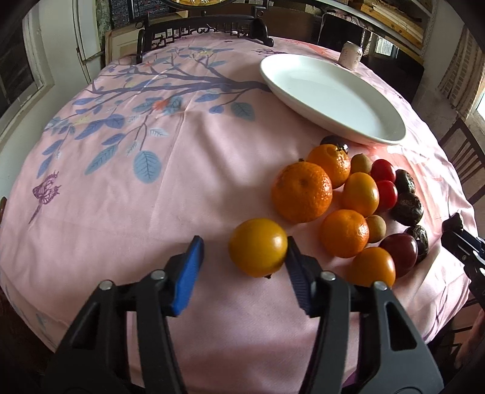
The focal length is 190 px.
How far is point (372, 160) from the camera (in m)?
0.19
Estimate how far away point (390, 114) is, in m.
0.23
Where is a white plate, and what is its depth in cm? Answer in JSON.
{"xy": [326, 93], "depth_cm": 25.3}
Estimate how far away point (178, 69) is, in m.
0.28
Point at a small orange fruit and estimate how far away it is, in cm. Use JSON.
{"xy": [302, 188], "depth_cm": 11.7}
